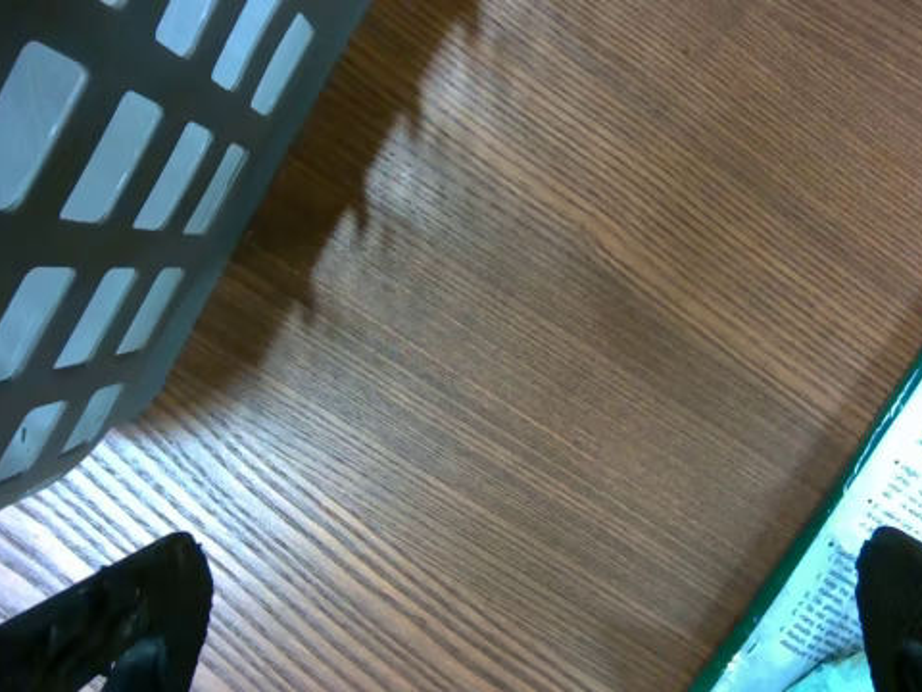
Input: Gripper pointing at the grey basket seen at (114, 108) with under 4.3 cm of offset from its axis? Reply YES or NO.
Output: NO
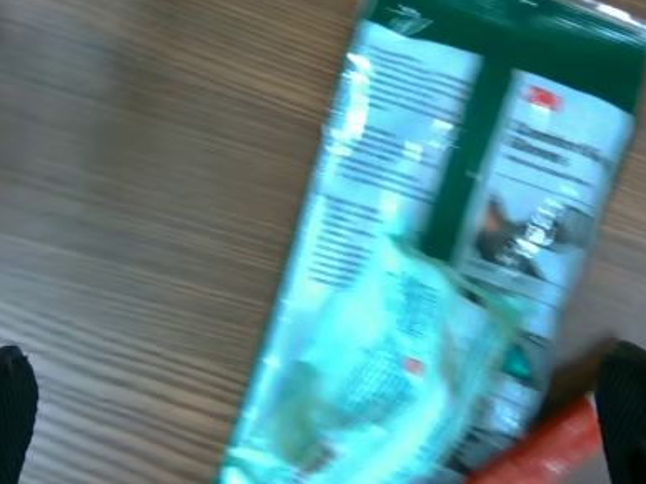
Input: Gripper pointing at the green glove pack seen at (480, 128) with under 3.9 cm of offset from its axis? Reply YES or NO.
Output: NO
